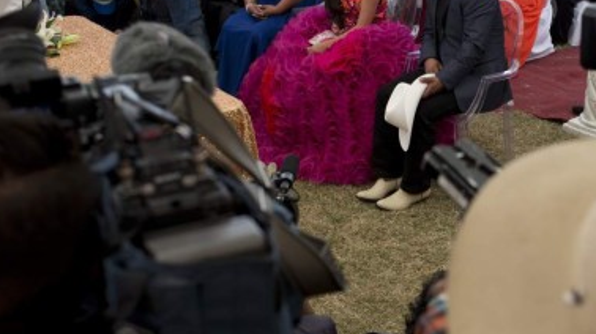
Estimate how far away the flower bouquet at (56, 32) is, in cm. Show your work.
Edge pixels: (44, 11), (70, 45)
Actual size ~ 17.9 cm
Apparent size = sqrt((70 - 44)**2 + (45 - 11)**2) = 43 px
Focal length ~ 790 px
Depth = focal length * actual size / apparent size = 790 * 17.9 / 43 = 328.9 cm
